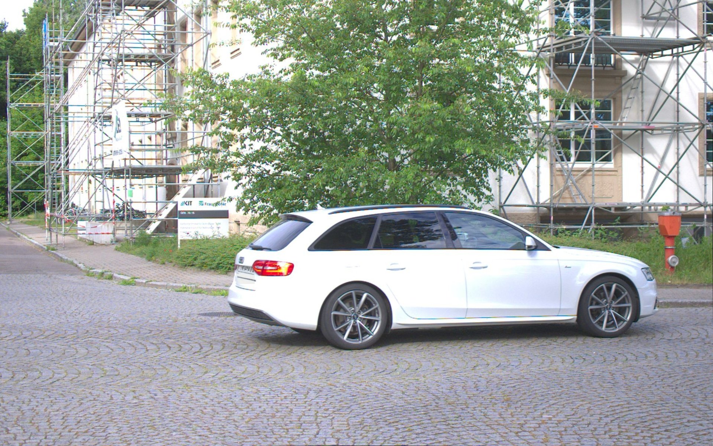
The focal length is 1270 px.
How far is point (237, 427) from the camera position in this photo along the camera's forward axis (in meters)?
8.40

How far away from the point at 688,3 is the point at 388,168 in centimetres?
1288

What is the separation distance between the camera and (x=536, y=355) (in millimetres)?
12245

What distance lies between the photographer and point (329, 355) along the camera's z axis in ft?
40.0

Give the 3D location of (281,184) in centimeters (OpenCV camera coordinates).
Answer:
(-153, -71, 2691)

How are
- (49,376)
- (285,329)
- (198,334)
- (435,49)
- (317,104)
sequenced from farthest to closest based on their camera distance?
(435,49) > (317,104) > (198,334) > (285,329) > (49,376)

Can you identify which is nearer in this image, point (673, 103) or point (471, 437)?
point (471, 437)

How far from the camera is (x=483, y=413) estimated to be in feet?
29.3

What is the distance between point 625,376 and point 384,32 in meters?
16.3

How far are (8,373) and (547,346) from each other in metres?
5.28

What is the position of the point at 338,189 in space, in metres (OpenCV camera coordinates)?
(-0.35, -0.65, 28.47)

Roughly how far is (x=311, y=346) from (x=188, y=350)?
1.21m

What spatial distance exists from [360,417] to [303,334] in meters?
3.52

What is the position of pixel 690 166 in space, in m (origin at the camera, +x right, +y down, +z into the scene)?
(9.16, -1.40, 34.66)

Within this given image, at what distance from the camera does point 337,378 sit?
10745 mm

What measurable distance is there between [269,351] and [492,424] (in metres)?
4.31

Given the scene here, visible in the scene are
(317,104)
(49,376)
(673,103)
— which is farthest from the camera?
(673,103)

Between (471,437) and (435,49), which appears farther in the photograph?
(435,49)

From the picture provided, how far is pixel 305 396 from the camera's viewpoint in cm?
974

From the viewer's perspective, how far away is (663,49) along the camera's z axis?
33.0 metres

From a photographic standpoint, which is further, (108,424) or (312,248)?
(312,248)

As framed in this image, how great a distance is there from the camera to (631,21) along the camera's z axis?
34.1m

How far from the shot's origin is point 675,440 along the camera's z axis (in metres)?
8.10
